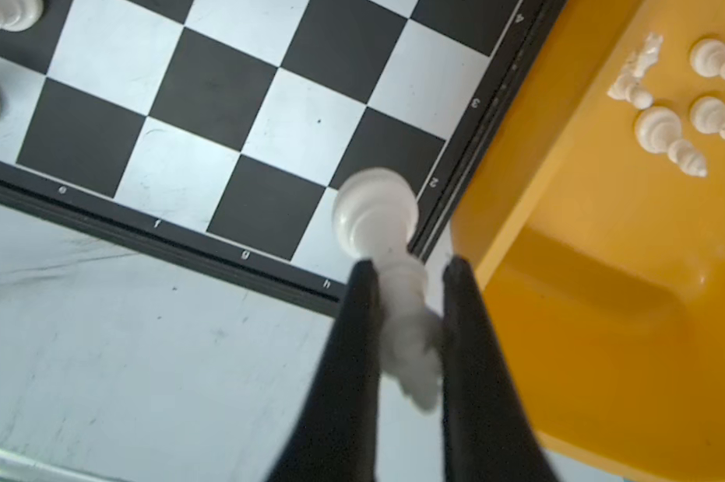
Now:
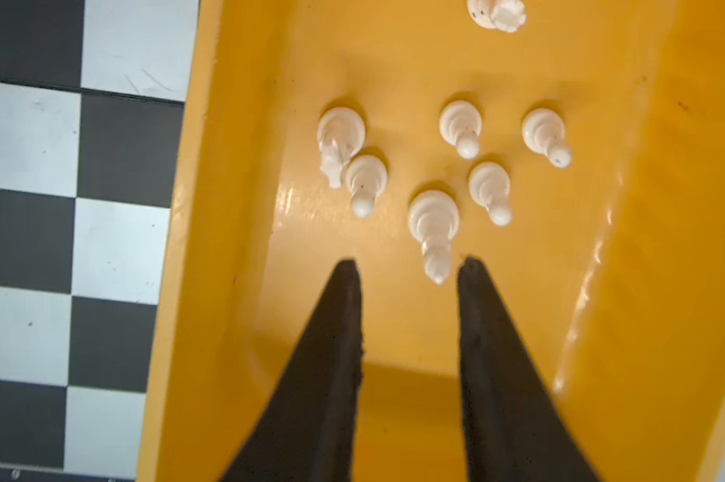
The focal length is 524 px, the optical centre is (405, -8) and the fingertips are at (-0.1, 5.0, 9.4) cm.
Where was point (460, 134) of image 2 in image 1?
[722, 66]
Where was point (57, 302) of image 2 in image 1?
[350, 108]
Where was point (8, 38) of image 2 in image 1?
out of view
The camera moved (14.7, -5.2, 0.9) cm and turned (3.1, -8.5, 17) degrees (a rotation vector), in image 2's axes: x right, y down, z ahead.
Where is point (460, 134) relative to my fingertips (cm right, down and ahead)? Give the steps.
In image 1: (722, 66)
Lens distortion: small
With the camera's turn undone = (722, 66) rotated by (-3.1, 8.5, -17) degrees = (854, -15)
Shift in x = 854 − 460 = 394 px
Pixels from centre = 854 − 405 = 449 px
Depth = (focal length × move right − pixels from centre × move ahead) ÷ shift = (524 × 14.7 − 449 × 0.9) ÷ 394 = (7702.8 − 404.1) ÷ 394 = 7298.7 ÷ 394 = 18.5 cm
Right of the camera ≈ 1.9 cm
Down from the camera ≈ 4.7 cm
Offset = (right, down, depth) − fingertips = (1.9, 4.7, 18.5) − (-0.1, 5.0, 9.4) = (2.0, -0.3, 9.1) cm
Would closing now pinch that exact spot? no
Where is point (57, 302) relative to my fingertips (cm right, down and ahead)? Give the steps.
In image 1: (350, 108)
Lens distortion: small
With the camera's turn undone = (350, 108) rotated by (-3.1, 8.5, -17) degrees = (468, 138)
Shift in x = 468 − 57 = 411 px
Pixels from centre = 468 − 405 = 63 px
Depth = (focal length × move right − pixels from centre × move ahead) ÷ shift = (524 × 14.7 − 63 × 0.9) ÷ 411 = (7702.8 − 56.7) ÷ 411 = 7646.1 ÷ 411 = 18.6 cm
Right of the camera ≈ -12.4 cm
Down from the camera ≈ 10.4 cm
Offset = (right, down, depth) − fingertips = (-12.4, 10.4, 18.6) − (-0.1, 5.0, 9.4) = (-12.3, 5.4, 9.2) cm
Would closing now pinch that exact spot? no
